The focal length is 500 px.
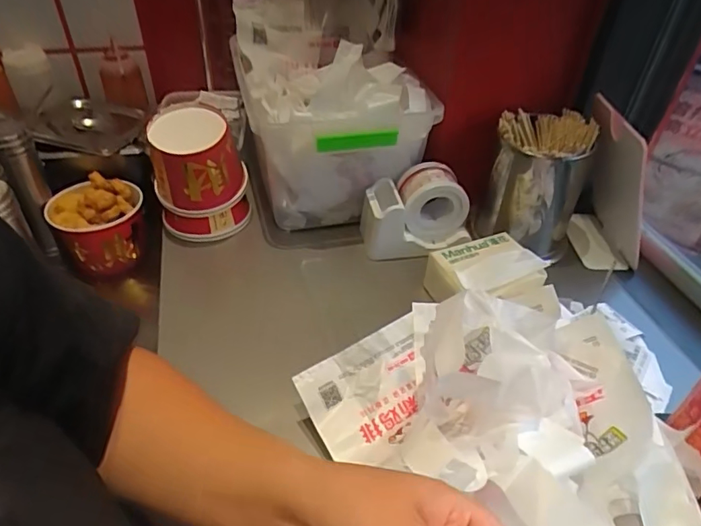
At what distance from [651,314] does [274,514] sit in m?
0.599

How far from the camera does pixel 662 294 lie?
2.182ft

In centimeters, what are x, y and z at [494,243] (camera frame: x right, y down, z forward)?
(18.5, -2.5, 64.1)

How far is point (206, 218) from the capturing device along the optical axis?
704 millimetres

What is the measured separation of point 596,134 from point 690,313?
0.849ft

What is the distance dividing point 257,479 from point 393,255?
46.2cm

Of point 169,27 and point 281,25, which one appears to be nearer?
point 281,25

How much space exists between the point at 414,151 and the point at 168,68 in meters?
0.595

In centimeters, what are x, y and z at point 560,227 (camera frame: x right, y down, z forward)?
(29.9, -5.1, 71.3)

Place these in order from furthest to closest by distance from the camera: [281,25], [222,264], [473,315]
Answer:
[281,25]
[222,264]
[473,315]

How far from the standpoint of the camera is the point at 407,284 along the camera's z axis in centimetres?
69.5

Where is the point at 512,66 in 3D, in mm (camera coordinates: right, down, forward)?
(290, -351, 894)

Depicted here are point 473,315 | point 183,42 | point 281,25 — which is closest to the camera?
point 473,315

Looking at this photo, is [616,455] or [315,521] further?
[616,455]

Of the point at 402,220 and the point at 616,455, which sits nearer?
the point at 616,455

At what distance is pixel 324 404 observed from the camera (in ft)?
1.566

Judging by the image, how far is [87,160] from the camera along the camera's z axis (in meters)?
0.763

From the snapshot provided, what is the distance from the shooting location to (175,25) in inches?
37.40

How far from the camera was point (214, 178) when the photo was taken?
663 mm

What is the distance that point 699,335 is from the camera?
62.8 centimetres

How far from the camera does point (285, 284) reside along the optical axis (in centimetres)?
69.7

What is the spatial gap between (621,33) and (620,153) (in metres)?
0.156

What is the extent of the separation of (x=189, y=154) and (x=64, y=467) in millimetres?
453
